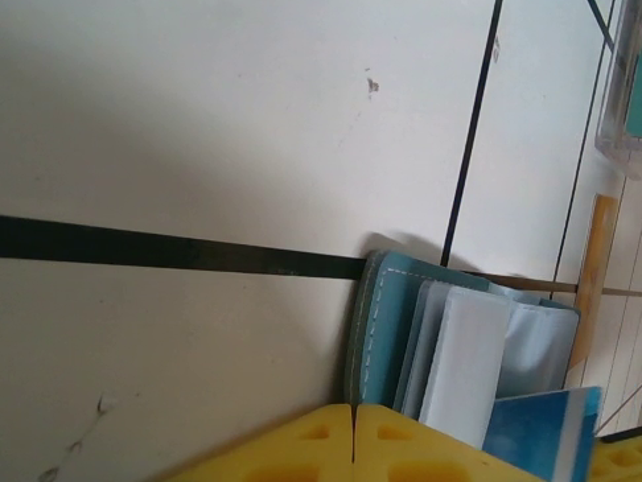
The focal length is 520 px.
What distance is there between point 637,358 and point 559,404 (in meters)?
0.406

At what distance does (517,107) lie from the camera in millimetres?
140

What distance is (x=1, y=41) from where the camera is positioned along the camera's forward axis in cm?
4.7

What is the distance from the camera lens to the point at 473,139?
123 millimetres

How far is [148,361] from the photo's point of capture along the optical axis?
2.55 inches

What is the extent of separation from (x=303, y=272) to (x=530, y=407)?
83mm

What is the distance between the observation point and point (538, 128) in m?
0.155

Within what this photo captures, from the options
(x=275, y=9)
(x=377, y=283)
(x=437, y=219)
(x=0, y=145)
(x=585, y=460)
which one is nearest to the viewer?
(x=0, y=145)

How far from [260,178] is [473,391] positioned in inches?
2.69

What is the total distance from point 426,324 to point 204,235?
50 millimetres

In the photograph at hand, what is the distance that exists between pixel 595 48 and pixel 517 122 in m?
0.077

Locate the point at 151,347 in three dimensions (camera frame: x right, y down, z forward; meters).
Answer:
(-0.021, 0.013, 0.065)

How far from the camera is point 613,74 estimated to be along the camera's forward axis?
0.682 feet

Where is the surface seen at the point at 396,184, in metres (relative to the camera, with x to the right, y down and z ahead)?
(0.015, -0.011, 0.101)

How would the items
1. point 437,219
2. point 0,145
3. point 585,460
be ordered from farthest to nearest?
point 585,460
point 437,219
point 0,145

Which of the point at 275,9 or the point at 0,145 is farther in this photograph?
the point at 275,9

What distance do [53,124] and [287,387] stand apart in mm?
53

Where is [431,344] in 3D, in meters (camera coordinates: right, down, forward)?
(0.021, 0.020, 0.100)

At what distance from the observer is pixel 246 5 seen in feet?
0.218

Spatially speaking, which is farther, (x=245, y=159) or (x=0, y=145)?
(x=245, y=159)

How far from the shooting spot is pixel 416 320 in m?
0.100

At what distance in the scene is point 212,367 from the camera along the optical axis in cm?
7.3

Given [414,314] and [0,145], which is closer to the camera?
[0,145]
